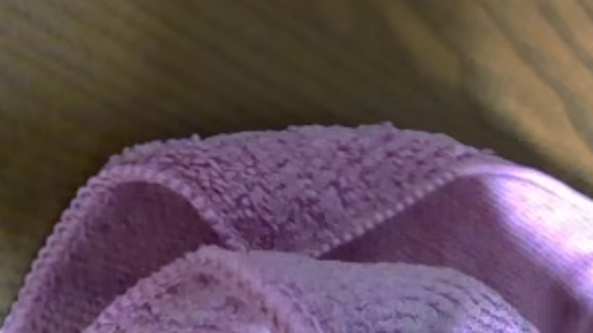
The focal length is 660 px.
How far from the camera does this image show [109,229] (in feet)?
0.407

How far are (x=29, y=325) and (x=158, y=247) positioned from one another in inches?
1.03

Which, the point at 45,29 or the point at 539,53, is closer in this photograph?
the point at 45,29

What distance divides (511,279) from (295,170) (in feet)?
0.278

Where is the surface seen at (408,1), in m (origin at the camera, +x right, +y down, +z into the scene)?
(0.027, -0.039, 0.154)

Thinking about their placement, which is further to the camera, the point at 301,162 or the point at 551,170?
the point at 551,170

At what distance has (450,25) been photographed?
0.529 feet

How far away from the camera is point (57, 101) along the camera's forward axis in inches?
4.82

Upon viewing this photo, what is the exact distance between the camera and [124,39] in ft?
0.412

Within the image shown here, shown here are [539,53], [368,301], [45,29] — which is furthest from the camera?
[539,53]

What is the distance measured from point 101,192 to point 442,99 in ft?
0.285

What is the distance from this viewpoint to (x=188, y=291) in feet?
0.337

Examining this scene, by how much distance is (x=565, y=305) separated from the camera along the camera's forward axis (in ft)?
0.641

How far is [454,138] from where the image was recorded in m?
0.170

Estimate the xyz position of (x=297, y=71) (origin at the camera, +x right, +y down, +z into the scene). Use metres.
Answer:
(0.001, -0.021, 0.144)

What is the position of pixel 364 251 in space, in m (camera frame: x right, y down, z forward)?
(0.015, 0.018, 0.139)

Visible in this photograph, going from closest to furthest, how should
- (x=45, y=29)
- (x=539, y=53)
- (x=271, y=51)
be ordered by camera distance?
(x=45, y=29)
(x=271, y=51)
(x=539, y=53)

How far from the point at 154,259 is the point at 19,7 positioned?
0.051m

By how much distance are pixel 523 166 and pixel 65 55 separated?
4.84 inches

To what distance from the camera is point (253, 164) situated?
12.7cm

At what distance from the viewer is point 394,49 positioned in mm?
155

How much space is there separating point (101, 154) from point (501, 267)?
109 millimetres
